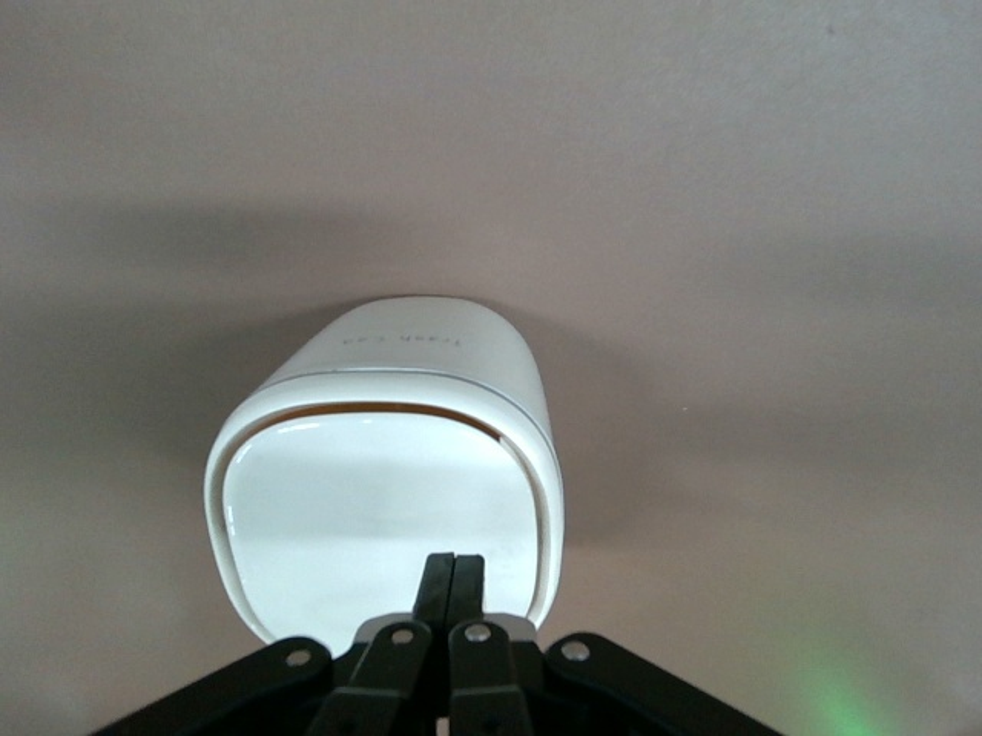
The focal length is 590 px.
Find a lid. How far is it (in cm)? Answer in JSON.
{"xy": [339, 499], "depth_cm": 19.8}
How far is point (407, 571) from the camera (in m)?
0.209
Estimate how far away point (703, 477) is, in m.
0.352
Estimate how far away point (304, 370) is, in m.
0.206
